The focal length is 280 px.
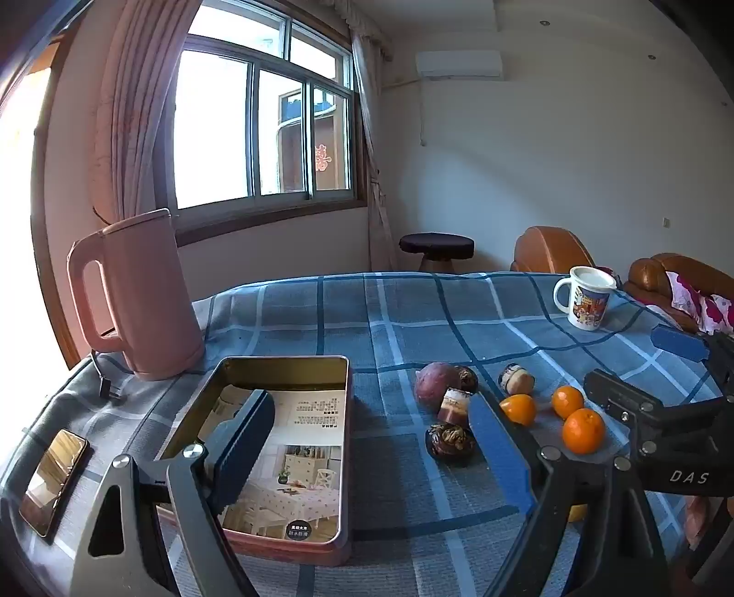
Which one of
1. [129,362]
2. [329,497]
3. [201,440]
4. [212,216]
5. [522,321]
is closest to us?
[329,497]

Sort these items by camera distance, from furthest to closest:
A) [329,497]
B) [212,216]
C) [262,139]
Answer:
[262,139]
[212,216]
[329,497]

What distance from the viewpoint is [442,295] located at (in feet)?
1.572

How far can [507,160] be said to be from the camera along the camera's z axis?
200.9cm

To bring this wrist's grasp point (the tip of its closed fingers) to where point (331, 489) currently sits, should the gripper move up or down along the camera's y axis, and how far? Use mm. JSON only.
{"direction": "down", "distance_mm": 104}

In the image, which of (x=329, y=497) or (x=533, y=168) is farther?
(x=533, y=168)

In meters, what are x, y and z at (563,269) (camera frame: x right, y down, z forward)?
(0.931, -0.227, 1.112)

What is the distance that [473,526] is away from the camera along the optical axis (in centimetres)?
15.4

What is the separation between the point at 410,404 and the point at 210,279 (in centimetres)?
118.3

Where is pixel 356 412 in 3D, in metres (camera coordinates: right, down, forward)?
(-0.013, 0.099, 0.280)

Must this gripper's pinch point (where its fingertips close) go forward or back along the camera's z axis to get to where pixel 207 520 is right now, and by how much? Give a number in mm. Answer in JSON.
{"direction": "back", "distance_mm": 83}

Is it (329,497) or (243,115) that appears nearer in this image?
(329,497)

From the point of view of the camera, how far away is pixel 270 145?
1419mm

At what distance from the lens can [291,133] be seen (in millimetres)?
1549

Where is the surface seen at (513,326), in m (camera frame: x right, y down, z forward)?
(0.244, 0.016, 0.435)

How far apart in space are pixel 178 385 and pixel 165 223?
0.221 m

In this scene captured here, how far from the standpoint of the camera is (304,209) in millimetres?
1670

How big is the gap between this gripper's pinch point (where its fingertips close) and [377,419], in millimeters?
155

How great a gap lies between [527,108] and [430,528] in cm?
286.2

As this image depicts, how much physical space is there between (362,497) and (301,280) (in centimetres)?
38.4

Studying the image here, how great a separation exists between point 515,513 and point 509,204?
8.525 feet

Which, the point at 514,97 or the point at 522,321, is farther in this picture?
the point at 514,97

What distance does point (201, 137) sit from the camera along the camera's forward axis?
38.09 inches

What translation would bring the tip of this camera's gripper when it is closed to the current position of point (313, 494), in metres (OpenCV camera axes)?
(-0.044, 0.106, 0.058)

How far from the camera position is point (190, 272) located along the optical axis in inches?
40.62

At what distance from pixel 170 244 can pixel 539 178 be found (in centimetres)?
267.3

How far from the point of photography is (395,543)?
15.0 cm
